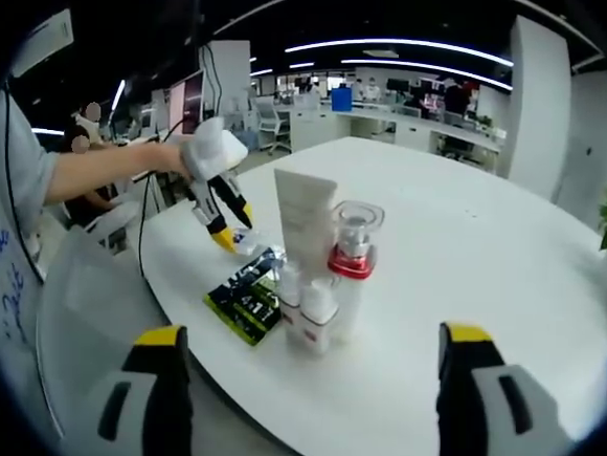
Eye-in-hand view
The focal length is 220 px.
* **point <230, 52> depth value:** 331.1 cm
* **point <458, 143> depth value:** 236.9 cm
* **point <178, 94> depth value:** 62.3 cm
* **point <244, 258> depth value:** 36.8 cm
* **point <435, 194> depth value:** 54.8 cm
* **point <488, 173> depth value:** 75.5 cm
